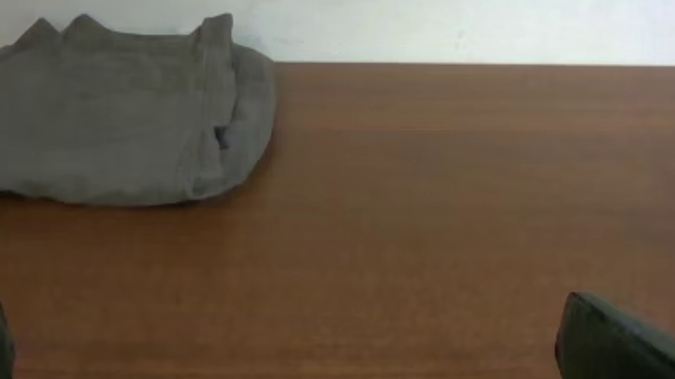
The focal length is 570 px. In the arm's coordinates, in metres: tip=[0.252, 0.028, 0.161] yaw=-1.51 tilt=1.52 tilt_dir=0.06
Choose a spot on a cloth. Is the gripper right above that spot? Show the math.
Cloth: pixel (103, 117)
Where the gripper would land: below the image
Gap right in the image ≈ -0.155 m
Gap up in the image ≈ 0.345 m
Image right, in the arm's axes = (cos(yaw), sin(yaw)) = (cos(-1.51), sin(-1.51)) = (0.061, -0.998)
Image up, in the arm's axes = (-sin(yaw), cos(yaw)) = (0.998, 0.061)
Move = gap right * image right + gap up * image up = -0.155 * (0.061, -0.998) + 0.345 * (0.998, 0.061) = (0.335, 0.176) m
Goal = tip + move = (0.252, 0.028) + (0.335, 0.176) = (0.587, 0.204) m
Length of the move = sqrt(0.335^2 + 0.176^2) = 0.378 m
Lined up (within 0.02 m)? 0.378 >= 0.02, so no
